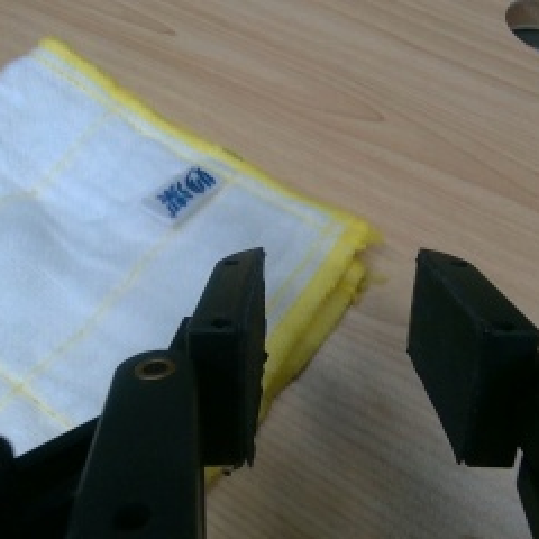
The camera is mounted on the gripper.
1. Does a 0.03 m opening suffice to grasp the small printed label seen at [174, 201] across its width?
yes
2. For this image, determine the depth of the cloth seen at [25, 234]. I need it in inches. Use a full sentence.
The cloth seen at [25, 234] sits 5.6 in from the camera.
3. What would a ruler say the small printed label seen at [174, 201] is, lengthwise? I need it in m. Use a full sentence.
Measured along its longest side, the small printed label seen at [174, 201] is about 0.021 m.
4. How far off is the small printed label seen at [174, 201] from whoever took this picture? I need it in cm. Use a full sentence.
Looking through the camera, the small printed label seen at [174, 201] is about 15.0 cm away.
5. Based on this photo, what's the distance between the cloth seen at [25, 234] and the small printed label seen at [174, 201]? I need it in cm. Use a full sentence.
Measured point to point, the cloth seen at [25, 234] and the small printed label seen at [174, 201] are 4.4 cm apart.
